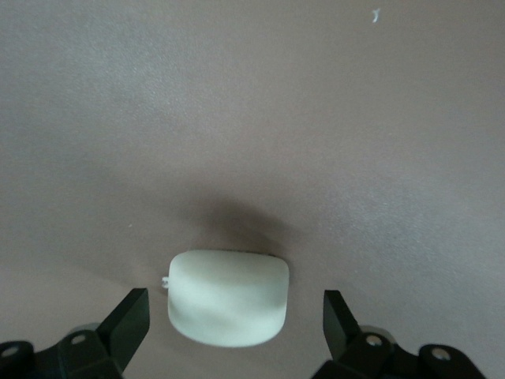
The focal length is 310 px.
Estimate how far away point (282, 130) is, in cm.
16.1
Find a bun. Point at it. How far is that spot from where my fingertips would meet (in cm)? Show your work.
Where the fingertips would meet: pixel (235, 308), depth ≈ 16.4 cm
Bun: pixel (228, 298), depth ≈ 14.5 cm
Forward = object depth - fingertip depth = 14.5 - 16.4 = -1.9 cm
Right of the fingertips ≈ -0.2 cm
Down from the fingertips ≈ -1.2 cm
Total distance = √(forward² + right² + down²) = √((-1.9)² + (-0.2)² + (-1.2)²) = 2.3 cm
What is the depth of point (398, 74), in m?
0.16
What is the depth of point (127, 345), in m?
0.13
